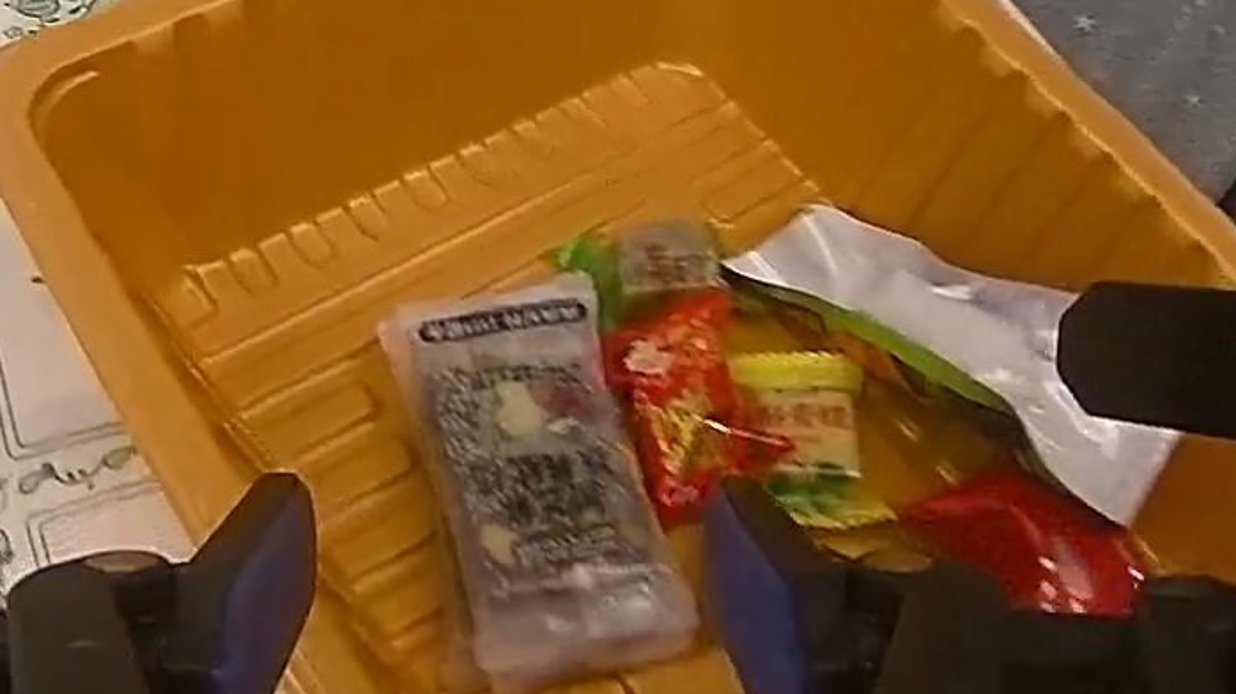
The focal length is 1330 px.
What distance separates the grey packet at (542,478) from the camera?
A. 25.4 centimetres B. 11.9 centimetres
A
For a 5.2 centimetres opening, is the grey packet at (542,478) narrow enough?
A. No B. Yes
B
